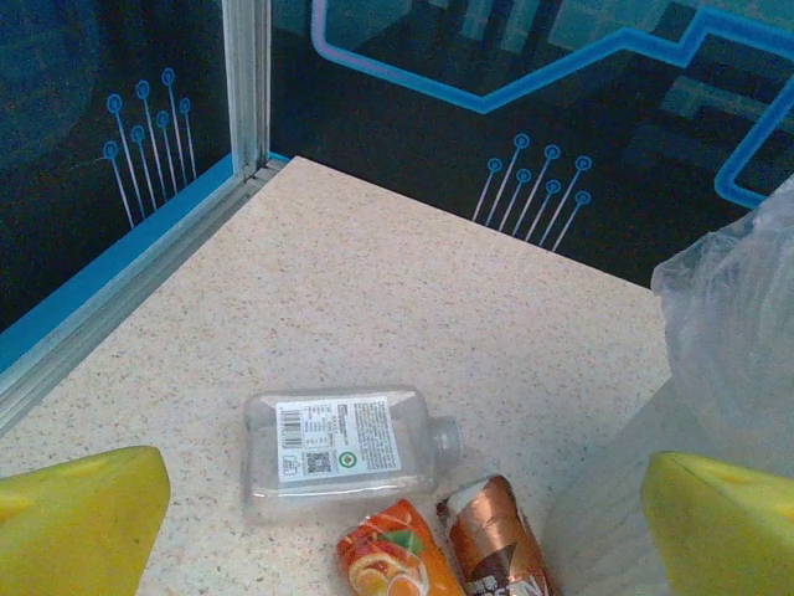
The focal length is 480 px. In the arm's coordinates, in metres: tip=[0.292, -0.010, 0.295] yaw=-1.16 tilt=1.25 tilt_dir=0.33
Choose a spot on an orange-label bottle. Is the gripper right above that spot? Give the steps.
Orange-label bottle: at (385, 559)
Spot straight below the gripper: below the image
Offset right in the image ≈ 0.040 m
Offset up in the image ≈ 0.048 m
Image right, in the arm's axes = (cos(yaw), sin(yaw)) = (cos(-1.16), sin(-1.16)) = (0.399, -0.917)
Image up, in the arm's axes = (-sin(yaw), cos(yaw)) = (0.917, 0.399)
Move = offset right × image right + offset up × image up = 0.040 × (0.399, -0.917) + 0.048 × (0.917, 0.399) = (0.060, -0.018) m
Goal = tip + move = (0.292, -0.010) + (0.060, -0.018) = (0.352, -0.028) m
Length of the move = √(0.060² + (-0.018)²) = 0.063 m
Lined up (within 0.02 m)? 0.063 ≥ 0.02, so no
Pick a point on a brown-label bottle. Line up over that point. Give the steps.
Brown-label bottle: at (496, 546)
Spot straight below the gripper: below the image
Offset right in the image ≈ 0.113 m
Offset up in the image ≈ 0.060 m
Image right, in the arm's axes = (cos(yaw), sin(yaw)) = (cos(-1.16), sin(-1.16)) = (0.399, -0.917)
Image up, in the arm's axes = (-sin(yaw), cos(yaw)) = (0.917, 0.399)
Move = offset right × image right + offset up × image up = 0.113 × (0.399, -0.917) + 0.060 × (0.917, 0.399) = (0.100, -0.080) m
Goal = tip + move = (0.292, -0.010) + (0.100, -0.080) = (0.392, -0.090) m
Length of the move = √(0.100² + (-0.080)²) = 0.128 m
Lined up already (within 0.02 m)? 0.128 ≥ 0.02, so no
